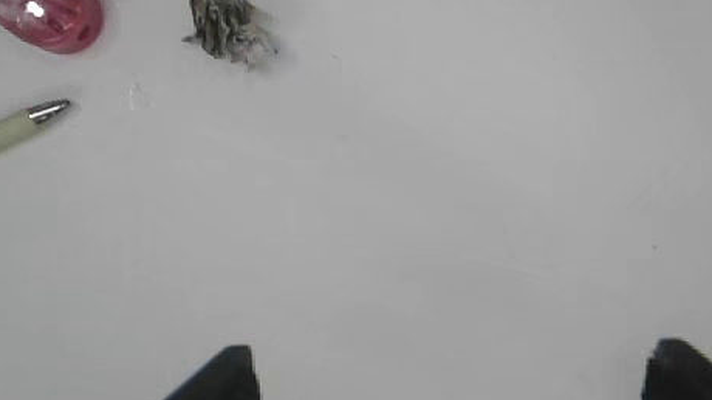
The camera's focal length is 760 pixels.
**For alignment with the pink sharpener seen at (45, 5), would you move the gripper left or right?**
Left

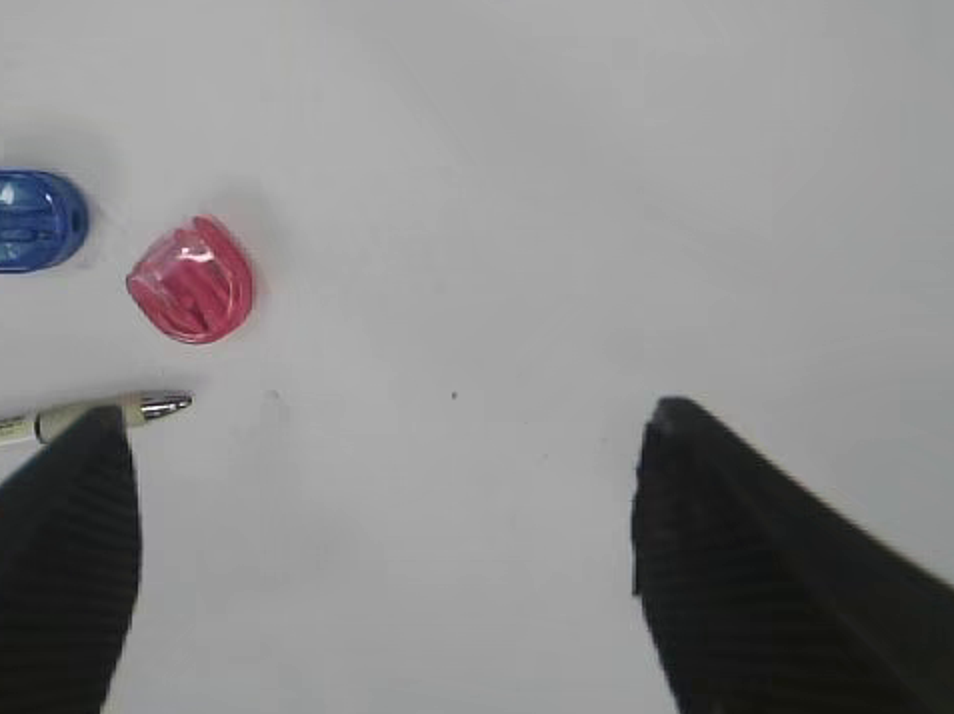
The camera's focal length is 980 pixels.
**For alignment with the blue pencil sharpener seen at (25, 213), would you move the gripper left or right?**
Left

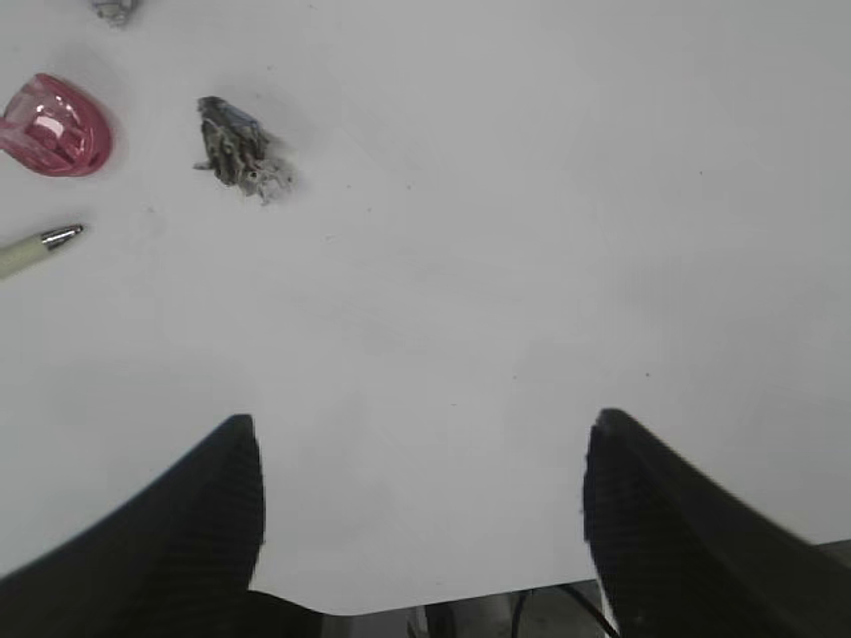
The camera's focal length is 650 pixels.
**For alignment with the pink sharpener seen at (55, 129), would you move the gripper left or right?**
Left

